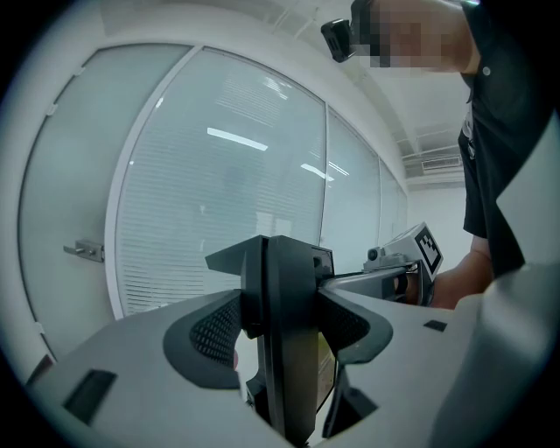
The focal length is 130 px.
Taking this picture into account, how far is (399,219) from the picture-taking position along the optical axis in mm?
1981

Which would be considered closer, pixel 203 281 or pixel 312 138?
pixel 203 281

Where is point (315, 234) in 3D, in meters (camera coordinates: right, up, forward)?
(0.235, -0.061, 0.861)

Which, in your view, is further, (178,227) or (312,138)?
(312,138)

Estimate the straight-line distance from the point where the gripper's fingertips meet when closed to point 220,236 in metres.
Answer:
0.546

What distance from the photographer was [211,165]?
0.540 m

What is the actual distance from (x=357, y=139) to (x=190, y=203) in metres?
1.633

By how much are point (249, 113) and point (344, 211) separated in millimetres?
967

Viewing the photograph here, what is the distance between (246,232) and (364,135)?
5.680 ft

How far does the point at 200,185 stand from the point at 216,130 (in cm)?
29.5

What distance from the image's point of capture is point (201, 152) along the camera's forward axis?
0.511 meters

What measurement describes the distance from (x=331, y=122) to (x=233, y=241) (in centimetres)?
124.3

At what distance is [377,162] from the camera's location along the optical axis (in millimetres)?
1431

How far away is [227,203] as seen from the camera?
1.926 feet

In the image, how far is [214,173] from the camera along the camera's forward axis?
1.808 feet

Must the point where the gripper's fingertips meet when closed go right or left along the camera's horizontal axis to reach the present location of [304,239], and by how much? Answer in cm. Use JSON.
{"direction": "right", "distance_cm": 14.8}

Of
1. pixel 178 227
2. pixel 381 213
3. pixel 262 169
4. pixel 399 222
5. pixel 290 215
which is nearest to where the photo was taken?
pixel 178 227

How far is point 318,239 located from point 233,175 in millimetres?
653

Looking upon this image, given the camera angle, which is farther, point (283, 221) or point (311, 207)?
point (311, 207)

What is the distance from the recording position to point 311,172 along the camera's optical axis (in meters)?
0.837

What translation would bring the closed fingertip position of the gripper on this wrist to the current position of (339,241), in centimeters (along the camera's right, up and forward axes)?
(45.8, -7.4, 88.1)

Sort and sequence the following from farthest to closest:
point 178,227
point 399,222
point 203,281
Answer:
1. point 399,222
2. point 203,281
3. point 178,227

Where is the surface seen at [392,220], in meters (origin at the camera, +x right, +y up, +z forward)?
(1.788, 0.080, 1.735)

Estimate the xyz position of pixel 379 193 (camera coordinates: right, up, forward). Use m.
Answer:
(1.258, 0.398, 1.426)

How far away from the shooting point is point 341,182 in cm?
100.2

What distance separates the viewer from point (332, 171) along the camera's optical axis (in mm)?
938

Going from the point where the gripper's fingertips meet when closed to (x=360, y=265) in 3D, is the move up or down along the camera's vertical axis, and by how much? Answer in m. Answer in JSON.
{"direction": "down", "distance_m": 0.361}
